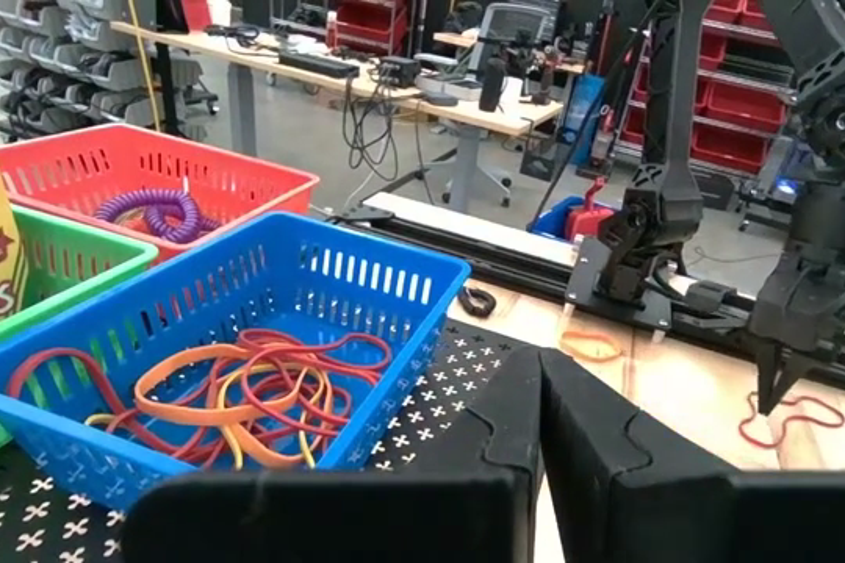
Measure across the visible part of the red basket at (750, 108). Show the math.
True size ≈ 52.5 cm
Edges: (710, 100), (783, 115)
Apparent size = √((783 - 710)² + (115 - 100)²) = 75 px
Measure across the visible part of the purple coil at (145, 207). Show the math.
True size ≈ 4.8 cm
Edges: (114, 197), (199, 224)
Apparent size = √((199 - 114)² + (224 - 197)²) = 89 px
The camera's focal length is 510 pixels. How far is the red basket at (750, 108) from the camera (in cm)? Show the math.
Distance = focal length × true size / apparent size = 510 × 52.5 / 75 = 357.0 cm
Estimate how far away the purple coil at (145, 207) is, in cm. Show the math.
Distance = focal length × true size / apparent size = 510 × 4.8 / 89 = 27.5 cm
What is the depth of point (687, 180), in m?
0.547
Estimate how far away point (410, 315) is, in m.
0.261
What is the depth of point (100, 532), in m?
0.166
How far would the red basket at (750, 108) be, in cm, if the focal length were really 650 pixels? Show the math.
Distance = focal length × true size / apparent size = 650 × 52.5 / 75 = 455.0 cm
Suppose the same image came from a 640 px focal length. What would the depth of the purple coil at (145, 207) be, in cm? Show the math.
Distance = focal length × true size / apparent size = 640 × 4.8 / 89 = 34.5 cm
